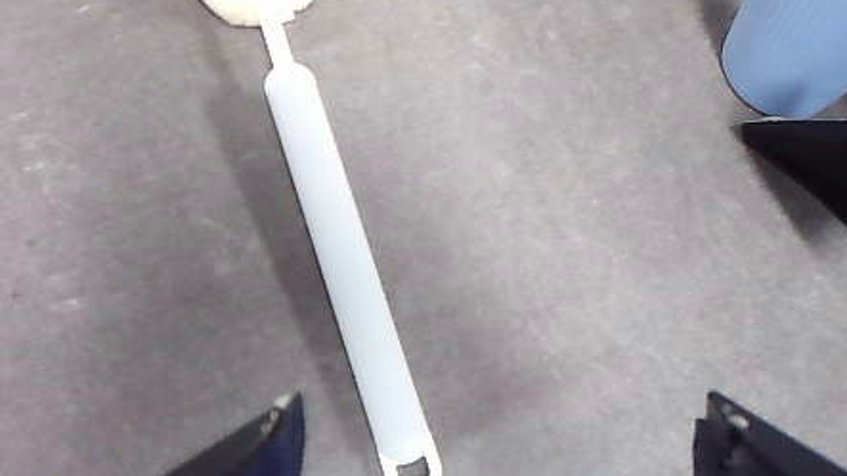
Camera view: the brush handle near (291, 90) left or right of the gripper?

left

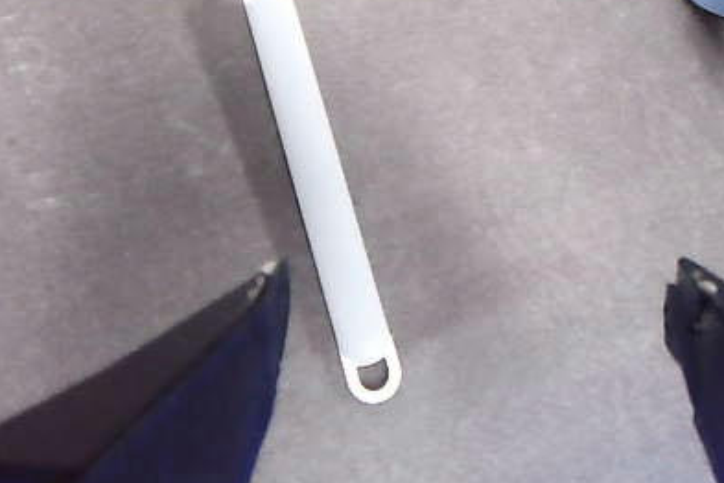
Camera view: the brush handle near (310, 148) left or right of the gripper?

left

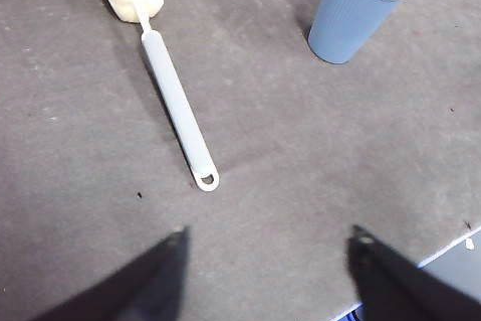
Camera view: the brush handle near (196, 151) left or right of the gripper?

left

